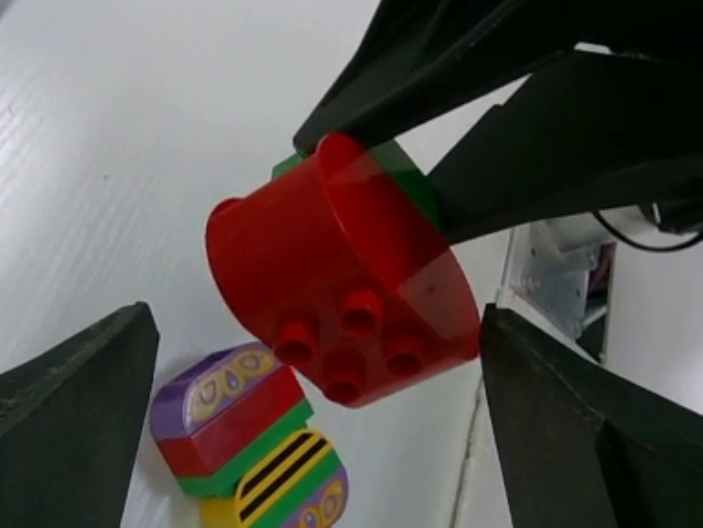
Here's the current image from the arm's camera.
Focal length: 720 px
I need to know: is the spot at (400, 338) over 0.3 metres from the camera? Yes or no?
no
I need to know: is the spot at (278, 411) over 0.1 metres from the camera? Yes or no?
yes
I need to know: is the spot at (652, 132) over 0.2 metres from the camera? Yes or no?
no
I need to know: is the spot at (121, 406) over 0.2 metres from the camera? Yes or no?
no
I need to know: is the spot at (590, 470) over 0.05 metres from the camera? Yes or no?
yes
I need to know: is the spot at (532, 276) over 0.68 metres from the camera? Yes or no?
no
